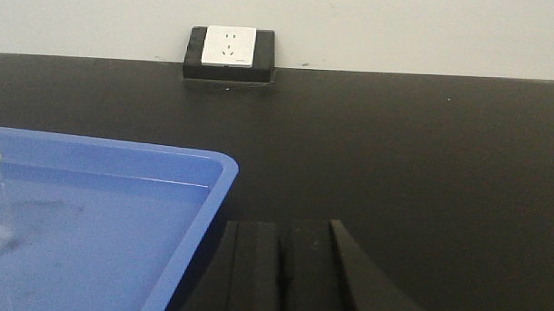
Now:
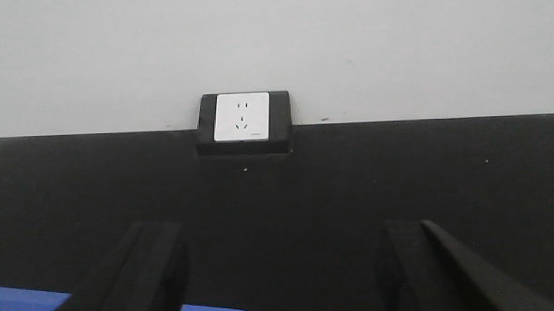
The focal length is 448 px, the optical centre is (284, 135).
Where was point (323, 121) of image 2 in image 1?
[304, 66]
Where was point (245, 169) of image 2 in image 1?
[227, 88]
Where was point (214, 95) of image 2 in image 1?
[205, 27]
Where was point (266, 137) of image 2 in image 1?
[250, 64]
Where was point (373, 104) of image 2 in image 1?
[351, 53]
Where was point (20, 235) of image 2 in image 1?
[5, 112]
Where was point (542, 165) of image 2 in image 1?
[498, 104]
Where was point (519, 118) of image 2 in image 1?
[481, 77]
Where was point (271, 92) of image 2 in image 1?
[258, 30]
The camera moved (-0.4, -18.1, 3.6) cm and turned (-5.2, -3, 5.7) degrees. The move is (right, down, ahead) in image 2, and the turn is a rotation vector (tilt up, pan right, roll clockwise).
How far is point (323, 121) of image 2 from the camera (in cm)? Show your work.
Match in image 1: (304, 66)
Lens distortion: small
With the camera's turn undone = (304, 66) rotated by (5.2, 3, -5.7) degrees = (319, 21)
Shift in y = 21 - 121 = -100 px
Pixels from centre = 21 - 135 = -114 px
Depth = (focal length * move down - pixels from centre * move ahead) / shift = (448 * (-18.1) - (-114) * 3.6) / (-100) = (-8108.8 - (-410.4)) / (-100) = -7698.4 / (-100) = 77.0 cm
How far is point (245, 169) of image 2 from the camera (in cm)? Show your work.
Match in image 1: (227, 88)
Lens distortion: small
With the camera's turn undone = (227, 88) rotated by (5.2, 3, -5.7) degrees = (244, 52)
Shift in y = 52 - 169 = -117 px
Pixels from centre = 52 - 135 = -83 px
Depth = (focal length * move down - pixels from centre * move ahead) / shift = (448 * (-18.1) - (-83) * 3.6) / (-117) = (-8108.8 - (-298.8)) / (-117) = -7810 / (-117) = 66.8 cm
